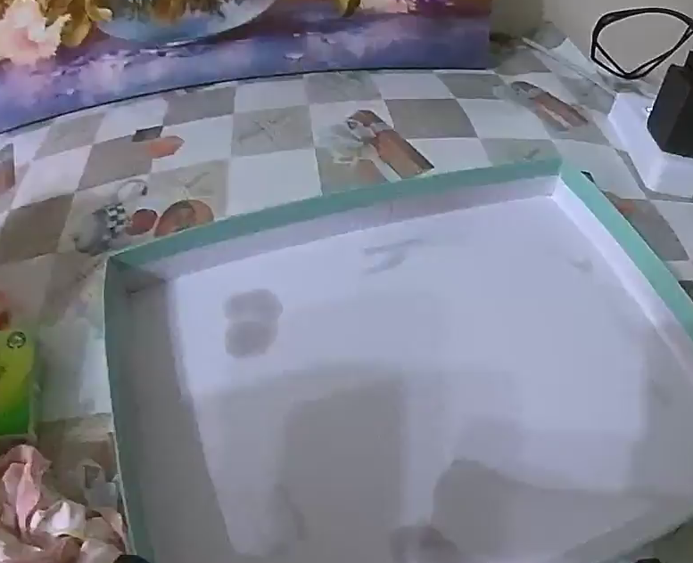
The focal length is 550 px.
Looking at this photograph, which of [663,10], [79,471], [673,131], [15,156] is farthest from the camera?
[15,156]

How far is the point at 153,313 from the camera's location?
0.286m

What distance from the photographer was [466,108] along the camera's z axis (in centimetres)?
43.6

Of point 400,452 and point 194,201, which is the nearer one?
point 400,452

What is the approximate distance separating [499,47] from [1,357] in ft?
1.772

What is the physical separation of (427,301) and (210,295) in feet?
0.384

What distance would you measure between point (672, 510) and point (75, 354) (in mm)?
316

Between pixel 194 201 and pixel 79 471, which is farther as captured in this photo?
pixel 194 201

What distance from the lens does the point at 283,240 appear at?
31.3 cm

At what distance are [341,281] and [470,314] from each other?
0.234 feet

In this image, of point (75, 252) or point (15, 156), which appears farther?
point (15, 156)

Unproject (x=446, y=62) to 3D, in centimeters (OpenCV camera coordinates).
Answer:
(9.1, -21.7, 49.8)

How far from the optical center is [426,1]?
0.462 metres

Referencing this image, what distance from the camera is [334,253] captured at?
1.024ft

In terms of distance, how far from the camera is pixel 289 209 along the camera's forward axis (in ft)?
0.994

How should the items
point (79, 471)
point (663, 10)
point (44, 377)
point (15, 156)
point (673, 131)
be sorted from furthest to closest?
point (15, 156) > point (673, 131) > point (663, 10) > point (44, 377) > point (79, 471)

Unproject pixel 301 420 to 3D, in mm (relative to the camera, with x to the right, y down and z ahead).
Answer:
(-21, 62, 240)

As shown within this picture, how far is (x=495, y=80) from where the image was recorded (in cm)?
48.3

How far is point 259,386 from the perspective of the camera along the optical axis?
25.3 centimetres

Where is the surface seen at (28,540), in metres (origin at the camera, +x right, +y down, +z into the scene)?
(-0.137, 0.099, 0.182)

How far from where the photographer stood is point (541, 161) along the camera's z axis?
1.101 ft

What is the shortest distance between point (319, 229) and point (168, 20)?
291mm
